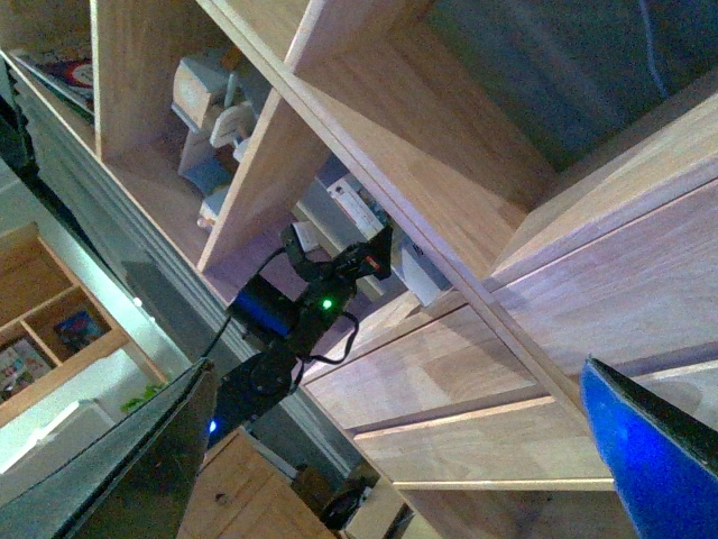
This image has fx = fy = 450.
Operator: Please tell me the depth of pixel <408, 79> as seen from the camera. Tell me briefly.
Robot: Roughly 0.590 m from the viewpoint.
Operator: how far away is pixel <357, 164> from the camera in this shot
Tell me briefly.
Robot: 0.506 m.
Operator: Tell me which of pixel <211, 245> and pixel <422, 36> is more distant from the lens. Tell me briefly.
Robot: Pixel <211, 245> sits farther back.
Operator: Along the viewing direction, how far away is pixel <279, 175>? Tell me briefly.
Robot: Pixel <279, 175> sits about 0.772 m away.
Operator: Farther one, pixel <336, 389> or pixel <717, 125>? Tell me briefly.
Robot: Probably pixel <336, 389>.
